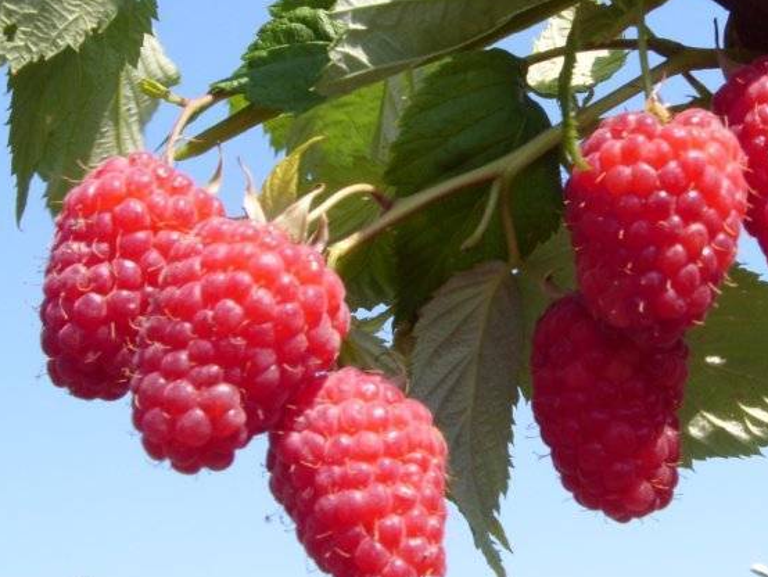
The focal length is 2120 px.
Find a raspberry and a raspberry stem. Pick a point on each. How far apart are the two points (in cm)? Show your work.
Raspberry: pixel (230, 341), depth ≈ 28.2 cm
Raspberry stem: pixel (506, 162), depth ≈ 32.8 cm
Difference across the image ≈ 4.4 cm
Depth difference = 32.8 − 28.2 = 4.6 cm
Total distance = √(difference across the image² + depth difference²) = √(4.4² + 4.6²) = 6.4 cm
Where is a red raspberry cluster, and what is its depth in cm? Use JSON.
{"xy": [244, 371], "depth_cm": 28.7}
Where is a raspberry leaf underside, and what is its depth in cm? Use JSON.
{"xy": [474, 390], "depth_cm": 33.6}
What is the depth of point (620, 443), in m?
0.31
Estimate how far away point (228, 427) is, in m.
0.28
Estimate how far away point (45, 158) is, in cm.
35.4
